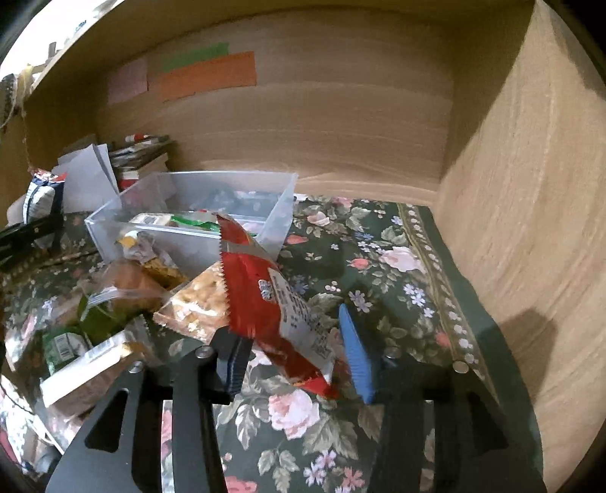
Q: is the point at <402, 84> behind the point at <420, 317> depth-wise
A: yep
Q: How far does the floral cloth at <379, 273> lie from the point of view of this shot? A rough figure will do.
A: 9 inches
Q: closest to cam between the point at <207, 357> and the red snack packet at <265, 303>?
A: the point at <207, 357>
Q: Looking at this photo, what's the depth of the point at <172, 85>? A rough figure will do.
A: 12 inches
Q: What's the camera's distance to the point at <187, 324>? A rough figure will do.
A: 5 inches
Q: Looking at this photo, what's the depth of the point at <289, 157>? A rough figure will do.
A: 14 inches
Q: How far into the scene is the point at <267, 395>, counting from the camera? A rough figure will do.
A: 5 inches
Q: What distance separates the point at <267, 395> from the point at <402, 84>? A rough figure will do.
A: 16 inches
